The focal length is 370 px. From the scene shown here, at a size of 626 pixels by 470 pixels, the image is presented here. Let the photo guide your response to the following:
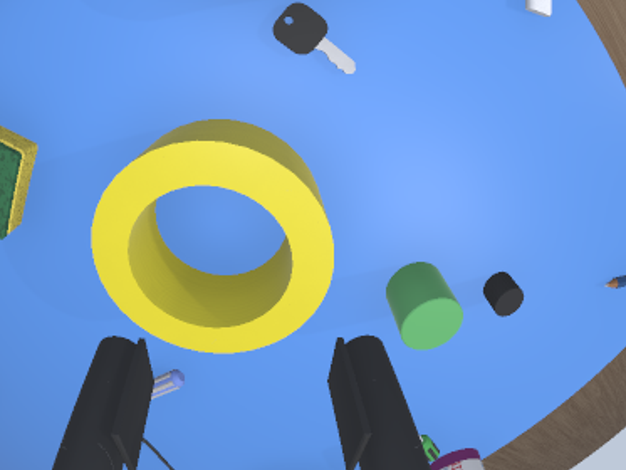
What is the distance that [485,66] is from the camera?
0.579 ft

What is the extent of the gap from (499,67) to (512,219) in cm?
9.5

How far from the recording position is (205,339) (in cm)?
18.3

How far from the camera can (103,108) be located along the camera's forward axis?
0.166 metres

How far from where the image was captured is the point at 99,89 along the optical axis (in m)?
0.161

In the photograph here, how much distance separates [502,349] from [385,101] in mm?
227

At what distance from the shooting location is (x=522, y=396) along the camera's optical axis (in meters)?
0.323

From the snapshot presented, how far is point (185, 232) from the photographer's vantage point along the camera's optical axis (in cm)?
20.5

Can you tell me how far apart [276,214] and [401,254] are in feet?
0.338

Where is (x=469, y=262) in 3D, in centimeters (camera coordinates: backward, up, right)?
(-23.4, -1.7, 10.4)

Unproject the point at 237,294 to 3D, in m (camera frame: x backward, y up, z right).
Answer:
(-0.203, -0.033, -0.042)

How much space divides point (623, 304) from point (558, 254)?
0.144 metres

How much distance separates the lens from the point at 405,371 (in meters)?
0.279

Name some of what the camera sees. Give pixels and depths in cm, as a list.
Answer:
- cap (502, 294): 22.5 cm
- cylinder (423, 306): 19.7 cm
- key (309, 36): 16.0 cm

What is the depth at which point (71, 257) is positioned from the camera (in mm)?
205
